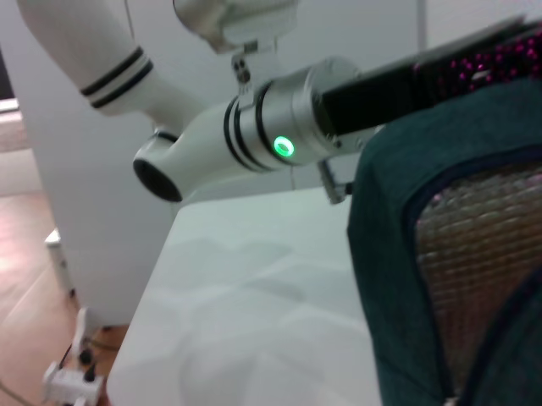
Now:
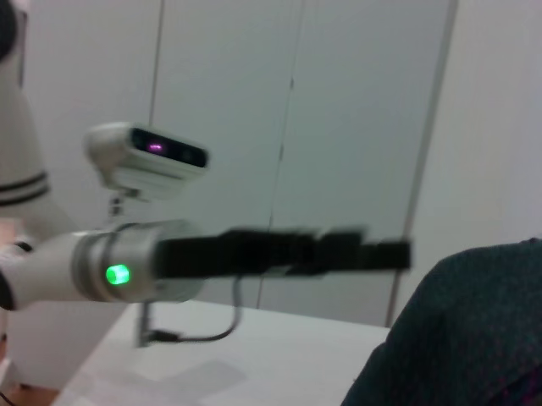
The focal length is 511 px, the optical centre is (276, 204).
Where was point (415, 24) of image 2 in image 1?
out of view
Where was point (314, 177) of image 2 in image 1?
[320, 51]
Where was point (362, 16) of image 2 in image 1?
out of view
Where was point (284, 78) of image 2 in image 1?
out of view
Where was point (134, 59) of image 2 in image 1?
out of view
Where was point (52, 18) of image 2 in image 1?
out of view
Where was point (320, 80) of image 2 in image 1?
out of view
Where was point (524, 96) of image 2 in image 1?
out of view
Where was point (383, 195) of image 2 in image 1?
[395, 50]
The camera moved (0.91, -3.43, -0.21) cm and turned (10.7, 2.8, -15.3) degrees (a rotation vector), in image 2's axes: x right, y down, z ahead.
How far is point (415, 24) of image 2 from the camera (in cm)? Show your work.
Match in image 1: out of view, so can't triangulate
Depth by eye ≈ 120.9 cm
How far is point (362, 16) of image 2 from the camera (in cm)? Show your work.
Match in image 1: out of view, so can't triangulate
Depth by eye ≈ 121.8 cm
